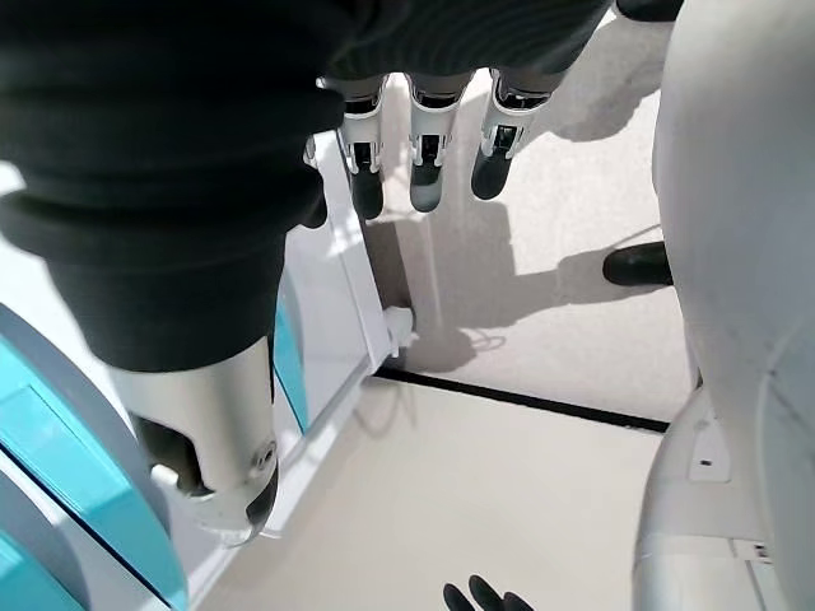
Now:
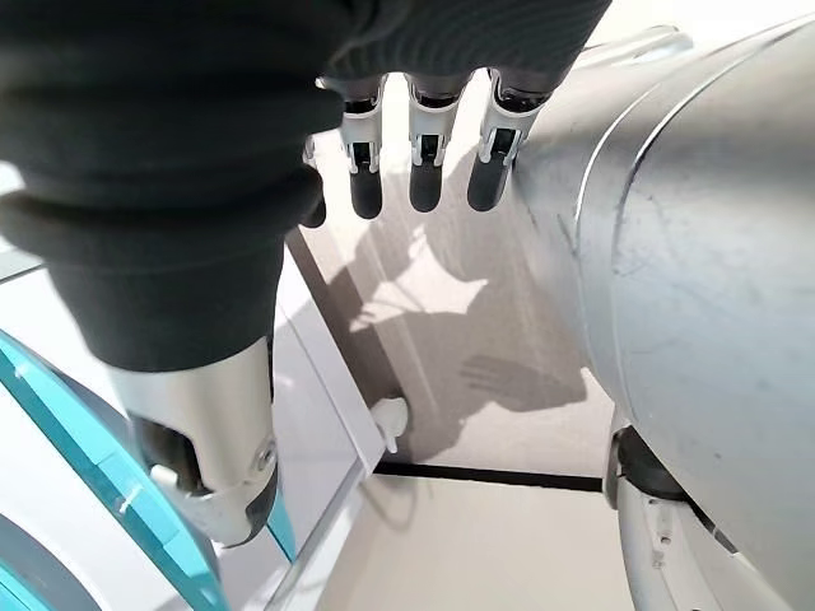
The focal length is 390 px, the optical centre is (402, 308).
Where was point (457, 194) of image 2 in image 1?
hidden
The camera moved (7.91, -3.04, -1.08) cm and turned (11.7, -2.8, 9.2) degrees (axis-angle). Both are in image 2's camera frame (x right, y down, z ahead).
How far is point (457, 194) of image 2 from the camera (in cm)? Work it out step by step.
Same point in image 1: hidden, so can't triangulate
Estimated depth: about 68.8 cm
